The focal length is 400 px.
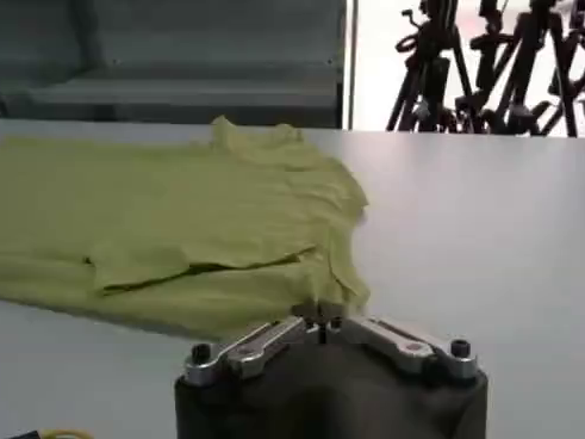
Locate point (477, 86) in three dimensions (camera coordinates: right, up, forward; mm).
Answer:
(512, 368, 1076)

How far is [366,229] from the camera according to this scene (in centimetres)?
35.7

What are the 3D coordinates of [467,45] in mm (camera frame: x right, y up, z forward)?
(559, 552, 1240)

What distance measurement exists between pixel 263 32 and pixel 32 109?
0.748 meters

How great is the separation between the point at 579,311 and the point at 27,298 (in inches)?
15.27

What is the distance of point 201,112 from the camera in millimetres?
1441

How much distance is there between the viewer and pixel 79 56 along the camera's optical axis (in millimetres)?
1383

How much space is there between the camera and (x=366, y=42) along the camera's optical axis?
1.281 metres

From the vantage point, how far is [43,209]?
40.5cm

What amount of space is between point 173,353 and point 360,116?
50.70 inches

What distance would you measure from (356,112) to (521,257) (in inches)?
45.78

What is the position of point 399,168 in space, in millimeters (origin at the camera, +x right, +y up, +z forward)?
(128, 60, 467)

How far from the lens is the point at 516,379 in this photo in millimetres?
216

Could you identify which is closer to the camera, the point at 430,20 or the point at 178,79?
the point at 430,20

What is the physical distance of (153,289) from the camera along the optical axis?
28.2 cm

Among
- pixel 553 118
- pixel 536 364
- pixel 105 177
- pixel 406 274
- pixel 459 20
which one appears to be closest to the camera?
pixel 536 364

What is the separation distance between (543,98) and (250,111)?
0.975 metres

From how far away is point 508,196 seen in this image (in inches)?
15.88

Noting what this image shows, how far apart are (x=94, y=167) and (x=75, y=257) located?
201 mm

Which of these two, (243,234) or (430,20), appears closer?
(243,234)

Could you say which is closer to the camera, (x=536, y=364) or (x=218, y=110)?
(x=536, y=364)

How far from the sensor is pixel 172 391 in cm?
22.0

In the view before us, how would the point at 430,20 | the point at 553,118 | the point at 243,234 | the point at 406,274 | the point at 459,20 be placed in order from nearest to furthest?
the point at 406,274, the point at 243,234, the point at 430,20, the point at 553,118, the point at 459,20
